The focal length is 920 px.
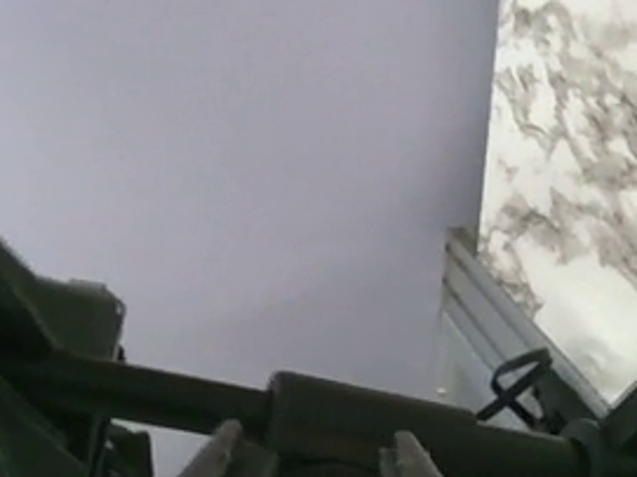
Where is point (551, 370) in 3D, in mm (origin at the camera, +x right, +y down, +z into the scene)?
(139, 79, 539)

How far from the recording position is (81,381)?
0.162 m

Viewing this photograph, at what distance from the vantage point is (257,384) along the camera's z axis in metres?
0.749

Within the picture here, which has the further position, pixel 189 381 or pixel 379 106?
pixel 379 106

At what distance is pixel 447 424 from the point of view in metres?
0.168

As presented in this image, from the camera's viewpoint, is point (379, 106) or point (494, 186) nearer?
point (494, 186)

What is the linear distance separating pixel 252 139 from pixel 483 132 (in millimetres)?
173

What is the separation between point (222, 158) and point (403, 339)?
21.4 centimetres

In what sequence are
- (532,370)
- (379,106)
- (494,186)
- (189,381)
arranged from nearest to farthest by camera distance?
1. (189,381)
2. (532,370)
3. (494,186)
4. (379,106)

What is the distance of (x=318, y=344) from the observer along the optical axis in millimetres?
745

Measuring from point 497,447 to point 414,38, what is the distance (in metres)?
0.530

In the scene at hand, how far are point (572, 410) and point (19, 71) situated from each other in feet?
1.368

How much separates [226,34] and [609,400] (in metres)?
0.352

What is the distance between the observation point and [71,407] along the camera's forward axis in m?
0.164

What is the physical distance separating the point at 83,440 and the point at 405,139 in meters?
0.542

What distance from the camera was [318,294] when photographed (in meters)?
0.729

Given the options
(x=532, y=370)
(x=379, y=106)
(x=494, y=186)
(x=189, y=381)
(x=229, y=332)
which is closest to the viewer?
(x=189, y=381)

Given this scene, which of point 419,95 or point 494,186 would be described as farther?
point 419,95

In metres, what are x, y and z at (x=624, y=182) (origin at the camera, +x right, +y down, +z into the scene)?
(0.155, -0.028, 0.465)

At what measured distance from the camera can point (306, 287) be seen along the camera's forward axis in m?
0.725

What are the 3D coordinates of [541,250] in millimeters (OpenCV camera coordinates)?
(138, 8, 567)

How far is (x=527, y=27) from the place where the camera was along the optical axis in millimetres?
575

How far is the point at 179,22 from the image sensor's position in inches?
25.12
